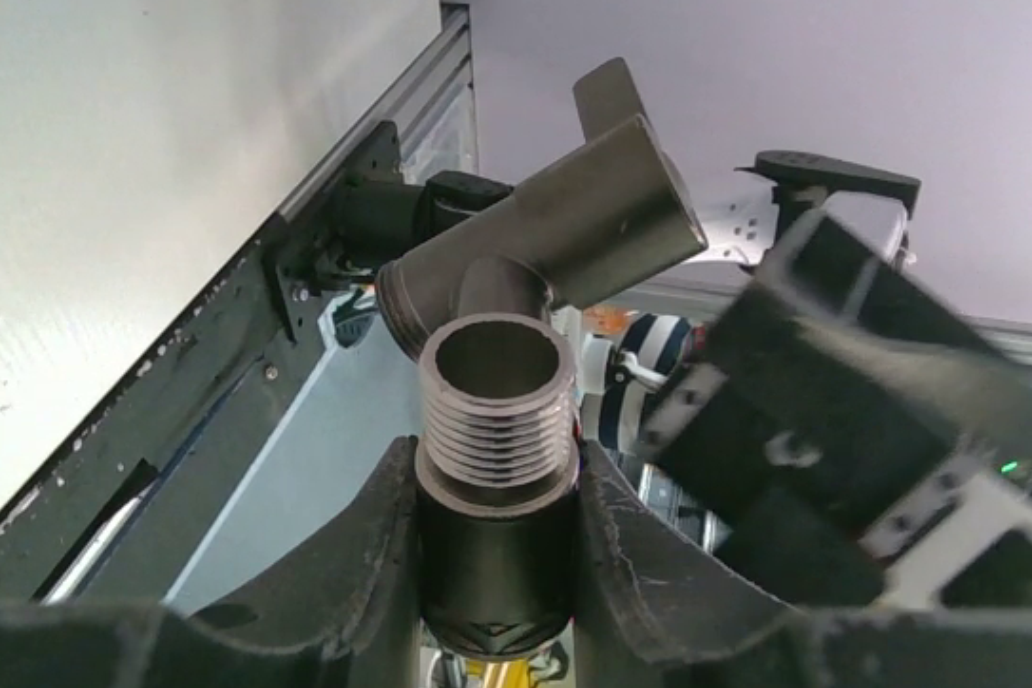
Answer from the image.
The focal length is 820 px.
* **the threaded silvery-grey fitting at (498,462) measured width (cm):** 2.1
* **camera depth of the threaded silvery-grey fitting at (498,462) (cm):** 11.2
